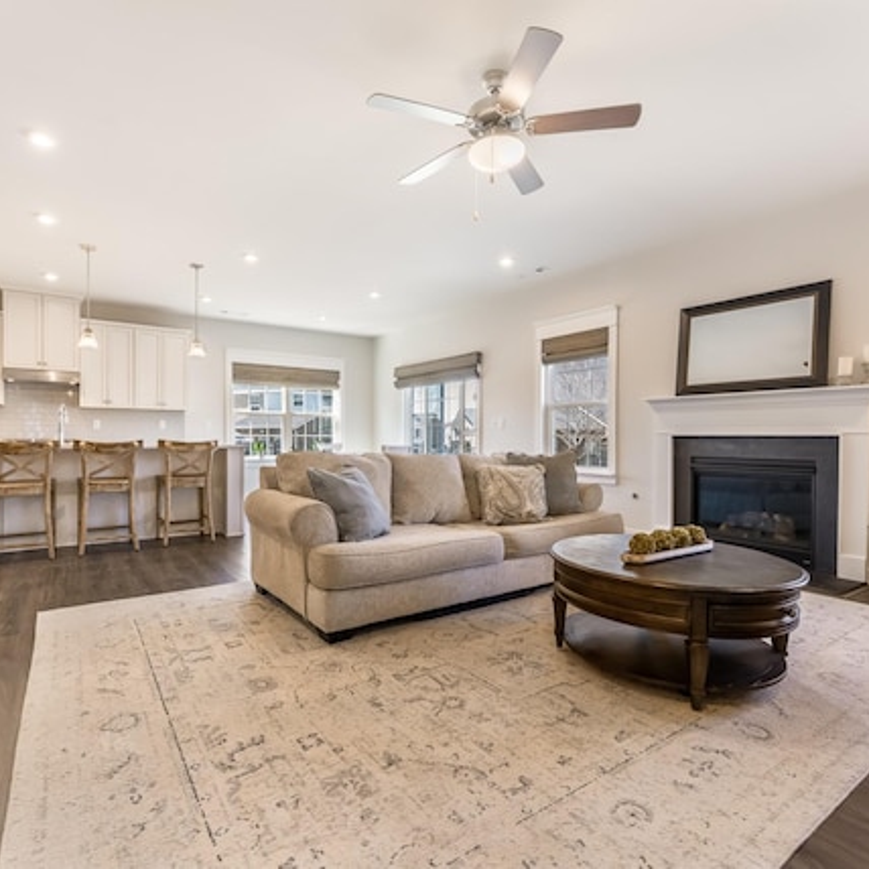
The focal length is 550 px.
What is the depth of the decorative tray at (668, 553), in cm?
240.8
